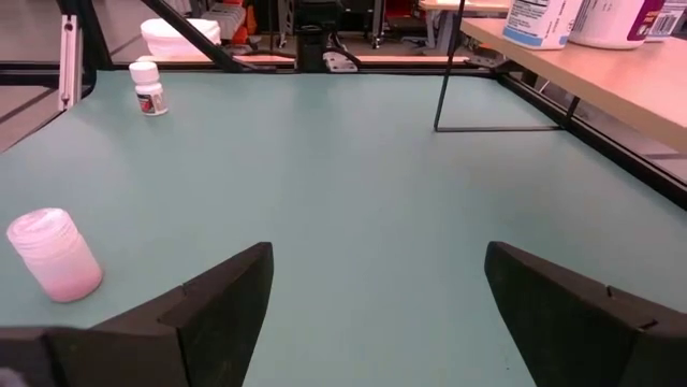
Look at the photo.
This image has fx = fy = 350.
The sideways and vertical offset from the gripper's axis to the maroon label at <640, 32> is 24.0 centimetres to the right and 8.2 centimetres up.
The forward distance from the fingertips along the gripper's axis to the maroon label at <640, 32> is 22.7 centimetres.
